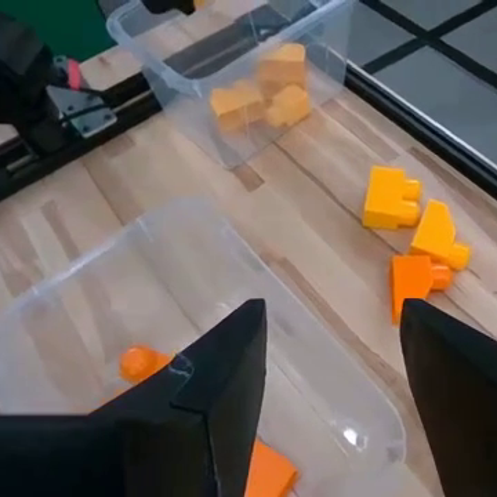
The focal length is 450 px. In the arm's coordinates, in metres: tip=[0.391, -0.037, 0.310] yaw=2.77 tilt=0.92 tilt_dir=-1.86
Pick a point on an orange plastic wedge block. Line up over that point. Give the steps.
Orange plastic wedge block: at (418, 276)
Spot straight below the gripper: (356, 467)
Gap right in the picture ~ 0.069 m
Gap up in the picture ~ 0.163 m
Picture right, in the arm's axes = (cos(yaw), sin(yaw)) = (cos(2.77), sin(2.77)) = (-0.932, 0.363)
Picture up, in the arm's axes = (-sin(yaw), cos(yaw)) = (-0.363, -0.932)
Move = gap right * picture right + gap up * picture up = 0.069 * (-0.932, 0.363) + 0.163 * (-0.363, -0.932) = (-0.123, -0.127) m
Target = tip + move = (0.391, -0.037) + (-0.123, -0.127) = (0.268, -0.164) m
Length of the move = sqrt((-0.123)**2 + (-0.127)**2) = 0.177 m
Already lined up (within 0.02 m)? 0.177 >= 0.02, so no
